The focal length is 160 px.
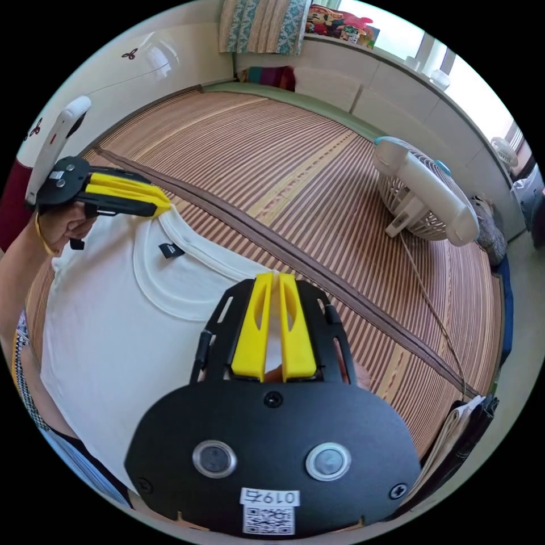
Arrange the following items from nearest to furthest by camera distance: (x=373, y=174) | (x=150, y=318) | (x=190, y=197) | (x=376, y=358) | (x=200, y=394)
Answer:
(x=200, y=394) → (x=150, y=318) → (x=376, y=358) → (x=190, y=197) → (x=373, y=174)

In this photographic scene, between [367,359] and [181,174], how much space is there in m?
0.533

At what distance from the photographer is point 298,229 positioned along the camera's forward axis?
0.274 metres

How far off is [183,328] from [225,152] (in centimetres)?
41.5

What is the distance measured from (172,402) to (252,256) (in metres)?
0.218

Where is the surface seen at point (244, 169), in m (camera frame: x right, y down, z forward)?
(-0.066, -0.244, 0.306)

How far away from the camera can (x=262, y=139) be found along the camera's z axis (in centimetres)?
36.3

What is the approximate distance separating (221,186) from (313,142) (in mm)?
361

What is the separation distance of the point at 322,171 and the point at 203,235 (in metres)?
0.333

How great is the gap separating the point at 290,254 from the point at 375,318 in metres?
0.189

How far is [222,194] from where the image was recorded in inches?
10.85

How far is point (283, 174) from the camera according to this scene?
31.8 centimetres

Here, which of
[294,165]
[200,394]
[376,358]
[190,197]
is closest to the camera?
[200,394]

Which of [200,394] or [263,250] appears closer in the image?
[200,394]

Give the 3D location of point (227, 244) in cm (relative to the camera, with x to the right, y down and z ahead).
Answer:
(-7.5, -5.4, 24.4)

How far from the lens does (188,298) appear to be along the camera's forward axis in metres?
0.202

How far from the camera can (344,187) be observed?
342mm

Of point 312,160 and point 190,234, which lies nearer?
point 190,234

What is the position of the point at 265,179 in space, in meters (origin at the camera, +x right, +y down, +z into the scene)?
(-0.018, -0.213, 0.304)

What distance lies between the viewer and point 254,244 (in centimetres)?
25.1

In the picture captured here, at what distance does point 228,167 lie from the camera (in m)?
0.303

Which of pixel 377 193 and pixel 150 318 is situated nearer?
pixel 150 318

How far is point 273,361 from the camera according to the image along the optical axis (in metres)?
0.191
